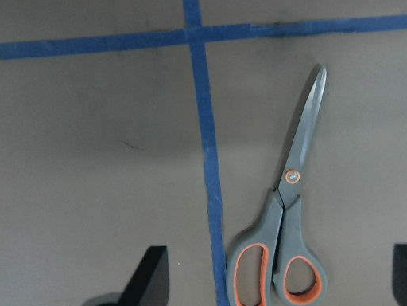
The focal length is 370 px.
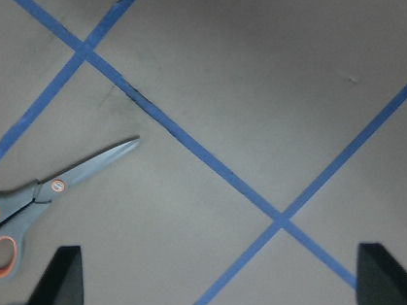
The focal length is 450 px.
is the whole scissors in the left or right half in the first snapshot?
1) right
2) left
1
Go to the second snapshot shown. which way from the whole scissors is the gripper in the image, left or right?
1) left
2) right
2
